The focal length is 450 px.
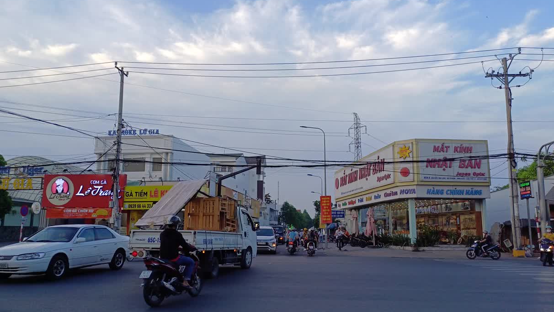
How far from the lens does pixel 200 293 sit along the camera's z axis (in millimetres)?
10128

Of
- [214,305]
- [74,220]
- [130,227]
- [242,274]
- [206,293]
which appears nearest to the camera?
[214,305]

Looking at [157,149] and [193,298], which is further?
[157,149]

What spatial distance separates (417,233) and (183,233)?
2382 cm

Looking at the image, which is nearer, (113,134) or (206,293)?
(206,293)

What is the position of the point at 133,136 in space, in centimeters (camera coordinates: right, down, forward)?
(-1589, -220, 4958)

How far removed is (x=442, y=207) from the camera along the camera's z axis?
107 ft

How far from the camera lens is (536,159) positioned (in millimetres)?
27904

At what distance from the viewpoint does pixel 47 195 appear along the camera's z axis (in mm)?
34771

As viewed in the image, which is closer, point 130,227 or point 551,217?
point 551,217

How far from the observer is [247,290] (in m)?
10.7

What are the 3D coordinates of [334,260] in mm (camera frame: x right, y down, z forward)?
(2707, 4953, 21047)

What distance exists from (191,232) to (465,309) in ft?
22.5

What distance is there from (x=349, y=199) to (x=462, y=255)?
1729 cm

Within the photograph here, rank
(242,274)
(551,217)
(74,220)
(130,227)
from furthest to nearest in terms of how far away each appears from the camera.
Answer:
(74,220)
(130,227)
(551,217)
(242,274)

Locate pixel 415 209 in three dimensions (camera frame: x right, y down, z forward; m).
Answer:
(9.98, 3.87, 32.09)

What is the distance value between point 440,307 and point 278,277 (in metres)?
5.59

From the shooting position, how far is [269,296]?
9781mm

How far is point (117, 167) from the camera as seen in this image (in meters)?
25.7

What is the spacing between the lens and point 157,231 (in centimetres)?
1221

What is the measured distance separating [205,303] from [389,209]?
29.1m

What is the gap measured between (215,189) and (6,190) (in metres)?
24.1

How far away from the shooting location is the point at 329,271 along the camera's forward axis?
15452 millimetres
